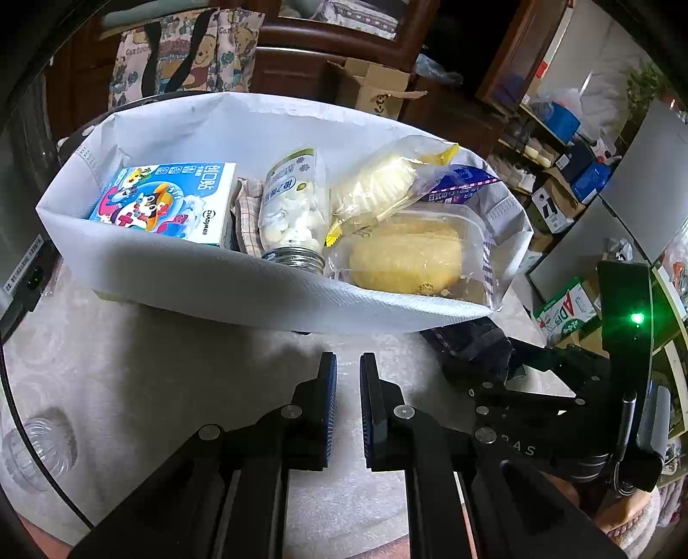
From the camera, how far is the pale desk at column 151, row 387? Close to 118 mm.
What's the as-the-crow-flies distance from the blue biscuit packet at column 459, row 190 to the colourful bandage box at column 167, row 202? Somewhere around 211 mm.
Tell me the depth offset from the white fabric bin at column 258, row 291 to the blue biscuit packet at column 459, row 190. Approximately 88 mm.
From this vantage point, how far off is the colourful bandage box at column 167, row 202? Close to 124 mm.
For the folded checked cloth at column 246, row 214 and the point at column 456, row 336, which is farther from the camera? The more distant is the point at column 456, row 336.
